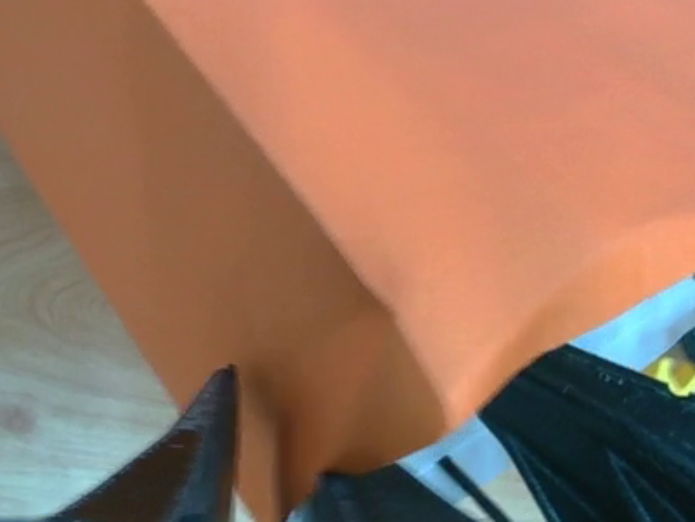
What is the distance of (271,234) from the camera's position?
102 mm

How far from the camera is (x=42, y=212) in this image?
0.958ft

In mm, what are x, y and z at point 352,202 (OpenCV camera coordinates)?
(0, -7, 92)

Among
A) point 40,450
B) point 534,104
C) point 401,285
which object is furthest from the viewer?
point 40,450

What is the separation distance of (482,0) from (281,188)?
51 mm

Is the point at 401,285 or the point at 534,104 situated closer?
the point at 401,285

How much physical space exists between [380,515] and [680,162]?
6.5 centimetres

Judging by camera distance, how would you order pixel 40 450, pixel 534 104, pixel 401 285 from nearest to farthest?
1. pixel 401 285
2. pixel 534 104
3. pixel 40 450

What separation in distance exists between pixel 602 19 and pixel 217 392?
8.8cm

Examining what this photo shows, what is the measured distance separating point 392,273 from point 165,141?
0.173ft

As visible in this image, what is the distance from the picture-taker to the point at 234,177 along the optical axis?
4.15 inches

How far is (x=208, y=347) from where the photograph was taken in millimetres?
135

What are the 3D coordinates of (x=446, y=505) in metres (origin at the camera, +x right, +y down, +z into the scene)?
(0.011, 0.028, 0.086)

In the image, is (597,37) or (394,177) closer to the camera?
(394,177)

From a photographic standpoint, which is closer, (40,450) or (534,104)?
(534,104)

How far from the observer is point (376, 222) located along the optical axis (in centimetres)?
9.0

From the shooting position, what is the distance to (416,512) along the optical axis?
0.082m

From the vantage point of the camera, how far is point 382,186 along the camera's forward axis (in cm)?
9.4

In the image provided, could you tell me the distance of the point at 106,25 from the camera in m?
0.125

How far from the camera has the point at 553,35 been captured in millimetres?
122

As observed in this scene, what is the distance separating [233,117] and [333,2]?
0.027 m

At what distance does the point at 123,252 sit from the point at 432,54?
0.080 meters

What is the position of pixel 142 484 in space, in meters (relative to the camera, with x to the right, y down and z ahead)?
(-0.025, 0.027, 0.086)
